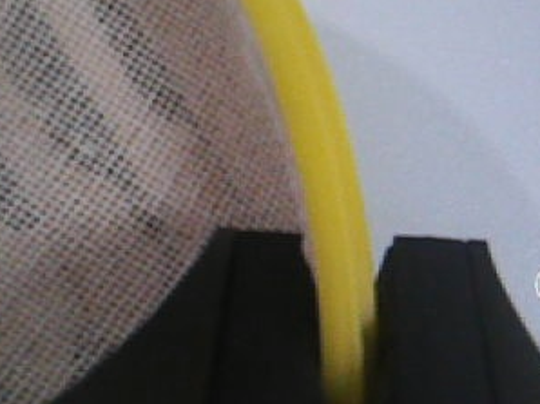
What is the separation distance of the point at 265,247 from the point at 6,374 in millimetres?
54

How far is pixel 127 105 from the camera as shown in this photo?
141 millimetres

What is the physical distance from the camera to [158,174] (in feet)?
0.460

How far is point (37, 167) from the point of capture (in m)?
0.143

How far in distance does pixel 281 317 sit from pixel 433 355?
0.017 metres

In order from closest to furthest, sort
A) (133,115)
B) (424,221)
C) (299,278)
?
(299,278) < (133,115) < (424,221)

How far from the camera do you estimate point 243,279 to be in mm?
103

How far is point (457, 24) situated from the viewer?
0.220 metres

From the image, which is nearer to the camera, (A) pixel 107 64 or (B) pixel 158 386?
(B) pixel 158 386

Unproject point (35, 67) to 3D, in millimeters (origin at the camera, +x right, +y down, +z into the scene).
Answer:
(-37, -21, 144)

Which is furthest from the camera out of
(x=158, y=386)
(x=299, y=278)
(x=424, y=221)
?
(x=424, y=221)

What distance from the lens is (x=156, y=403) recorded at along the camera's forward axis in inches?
3.16

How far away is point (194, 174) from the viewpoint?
5.49 inches

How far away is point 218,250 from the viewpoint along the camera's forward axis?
0.108 meters

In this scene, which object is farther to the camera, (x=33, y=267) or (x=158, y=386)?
(x=33, y=267)

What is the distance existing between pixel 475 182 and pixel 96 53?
4.45 inches

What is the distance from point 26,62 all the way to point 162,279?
0.134 ft

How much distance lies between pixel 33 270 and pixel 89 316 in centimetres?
1.1

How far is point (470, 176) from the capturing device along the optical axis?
220 mm

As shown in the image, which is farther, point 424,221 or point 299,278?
point 424,221

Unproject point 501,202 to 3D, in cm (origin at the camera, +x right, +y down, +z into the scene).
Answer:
(5.8, 0.0, 22.0)

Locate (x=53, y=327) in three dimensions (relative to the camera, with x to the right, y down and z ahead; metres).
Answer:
(-0.032, 0.019, 0.142)
